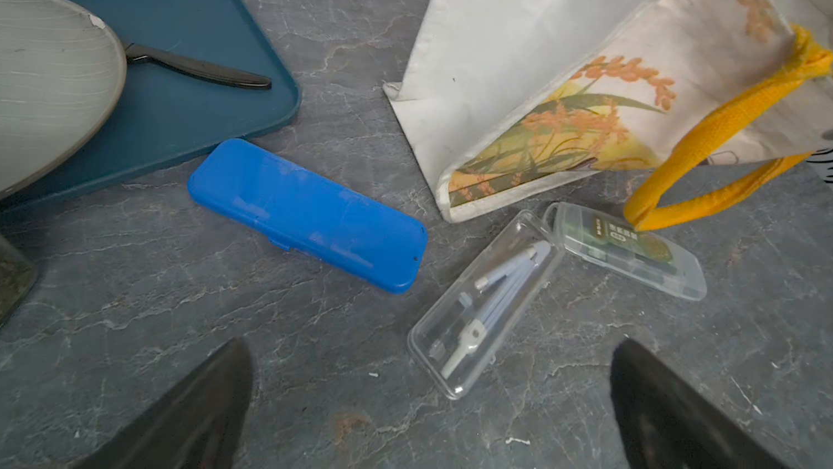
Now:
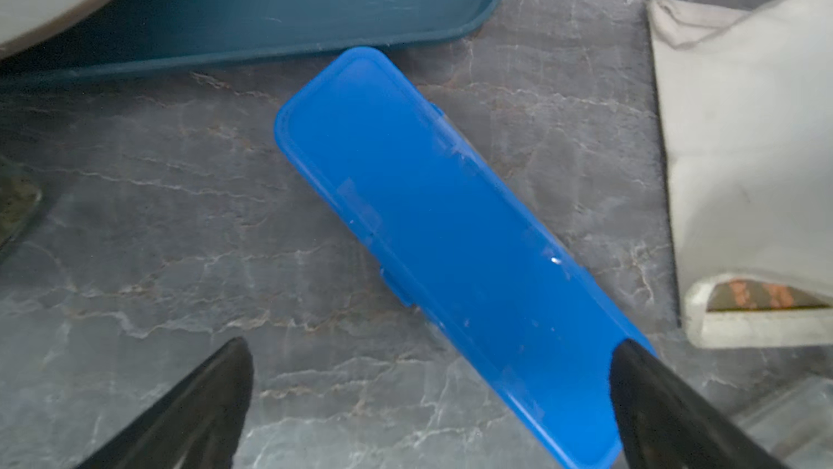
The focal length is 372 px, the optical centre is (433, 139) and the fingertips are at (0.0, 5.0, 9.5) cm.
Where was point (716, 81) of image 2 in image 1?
[421, 108]
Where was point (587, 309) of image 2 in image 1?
[383, 216]
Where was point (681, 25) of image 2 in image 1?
[399, 91]
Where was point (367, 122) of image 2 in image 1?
[241, 169]
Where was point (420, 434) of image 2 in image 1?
[315, 316]
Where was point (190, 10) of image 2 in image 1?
[116, 152]
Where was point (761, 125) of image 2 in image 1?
[443, 118]
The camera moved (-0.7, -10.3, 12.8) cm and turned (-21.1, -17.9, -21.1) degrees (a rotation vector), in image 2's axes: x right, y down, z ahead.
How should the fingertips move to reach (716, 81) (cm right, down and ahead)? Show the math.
Same point in image 1: (421, 108)
Lens distortion: small
With the camera's turn undone = (421, 108) rotated by (21.1, 17.9, 21.1) degrees = (586, -23)
Disparity in x = 586 - 716 = -130 px
Pixels from centre = 586 - 433 = 153 px
Depth = (focal length * move right - pixels from centre * move ahead) / disparity = (372 * (-0.7) - 153 * 12.8) / (-130) = (-260.4 - 1958.4) / (-130) = -2218.8 / (-130) = 17.1 cm
Right of the camera ~ 13.1 cm
Down from the camera ~ -2.5 cm
From the fingertips = (right, down, depth) - fingertips = (13.1, -2.5, 17.1) - (0.0, 5.0, 9.5) = (13.1, -7.5, 7.6) cm
Would closing now pinch that exact spot? no
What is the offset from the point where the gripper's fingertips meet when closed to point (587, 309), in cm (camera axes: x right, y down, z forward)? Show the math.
Same point in image 1: (383, 216)
Lens distortion: small
With the camera's turn undone = (383, 216) rotated by (21.1, 17.9, 21.1) degrees = (500, 78)
Disparity in y = 78 - 309 = -231 px
Pixels from centre = 78 - 139 = -61 px
Depth = (focal length * move down - pixels from centre * move ahead) / disparity = (372 * (-10.3) - (-61) * 12.8) / (-231) = (-3831.6 - (-780.8)) / (-231) = -3050.8 / (-231) = 13.2 cm
Right of the camera ~ 5.5 cm
Down from the camera ~ 5.6 cm
From the fingertips = (right, down, depth) - fingertips = (5.5, 5.6, 13.2) - (0.0, 5.0, 9.5) = (5.5, 0.6, 3.7) cm
Would closing now pinch that exact spot? no
